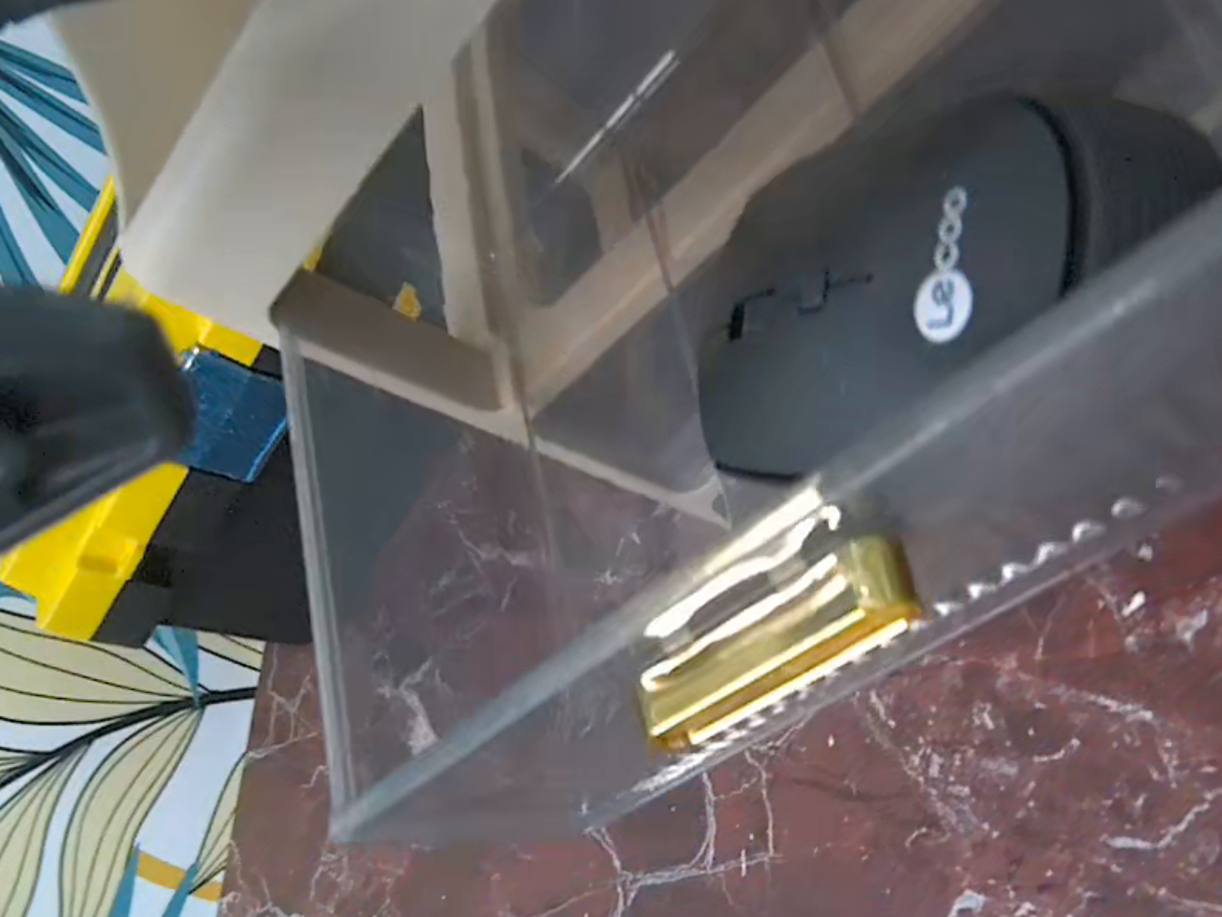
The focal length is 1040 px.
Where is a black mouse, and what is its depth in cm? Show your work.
Location: (928, 233)
Endpoints: (699, 393), (1112, 102)
Size in pixels = √((1112 - 699)² + (393 - 102)²) = 505 px
Actual size ≈ 8.3 cm
Depth = focal length · actual size / size in pixels = 1040 · 8.3 / 505 = 17.1 cm
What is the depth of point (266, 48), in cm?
18.6
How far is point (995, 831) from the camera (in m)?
0.335
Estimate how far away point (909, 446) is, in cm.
12.1
